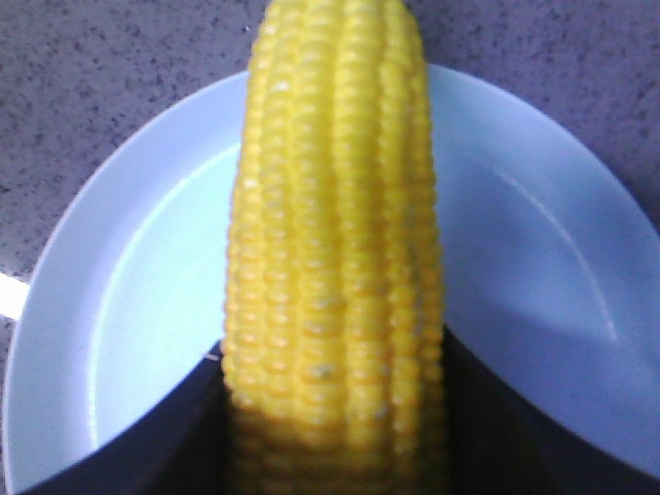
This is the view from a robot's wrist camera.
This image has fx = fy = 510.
[request] Is the plate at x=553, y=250 sitting left or right of the fingertips?
[reply] right
[request] remaining TCP advance to the plate?
[reply] 3.3 cm
[request] How much should the claw move across and up or down to aim at the corn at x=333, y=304?
[reply] 0.2 cm to the left, 2.8 cm up
[request] From the wrist camera's point of view, how high or low is the plate relative to the gripper's aim?
[reply] 1.8 cm up
[request] What's the depth to the corn?
[reply] 8.9 cm
